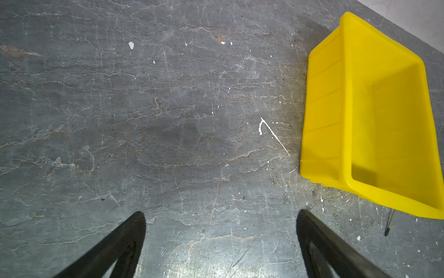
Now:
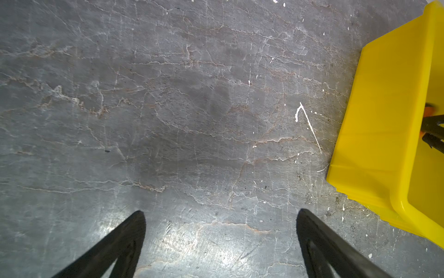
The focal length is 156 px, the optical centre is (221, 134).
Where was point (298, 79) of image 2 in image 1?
[255, 99]
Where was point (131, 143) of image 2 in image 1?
[121, 188]
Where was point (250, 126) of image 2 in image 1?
[219, 149]
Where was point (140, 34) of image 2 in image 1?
[116, 100]
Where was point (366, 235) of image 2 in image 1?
[350, 219]
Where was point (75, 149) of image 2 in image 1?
[77, 204]
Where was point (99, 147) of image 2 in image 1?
[96, 198]
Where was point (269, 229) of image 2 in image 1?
[254, 234]
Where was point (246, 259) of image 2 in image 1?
[238, 266]
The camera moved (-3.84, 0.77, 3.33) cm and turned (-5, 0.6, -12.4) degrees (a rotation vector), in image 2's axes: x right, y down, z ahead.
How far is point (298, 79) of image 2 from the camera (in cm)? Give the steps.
In image 1: (255, 99)
Lens distortion: small
Corrected for the turn = (255, 99) rotated by (5, -0.6, 12.4) degrees = (262, 93)
Parallax in x = 262 - 298 = -36 px
Pixels from centre = 262 - 221 = 41 px
Depth = (focal length · move right - pixels from centre · move ahead) / parallax = (156 · (-3.84) - 41 · 3.33) / (-36) = (-599.04 - 136.53) / (-36) = -735.57 / (-36) = 20.4 cm
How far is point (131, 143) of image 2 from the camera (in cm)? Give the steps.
In image 1: (121, 188)
Lens distortion: small
Corrected for the turn = (121, 188) rotated by (5, -0.6, 12.4) degrees = (113, 151)
Parallax in x = 113 - 131 = -18 px
Pixels from centre = 113 - 221 = -108 px
Depth = (focal length · move right - pixels from centre · move ahead) / parallax = (156 · (-3.84) - (-108) · 3.33) / (-18) = (-599.04 - (-359.64)) / (-18) = -239.4 / (-18) = 13.3 cm
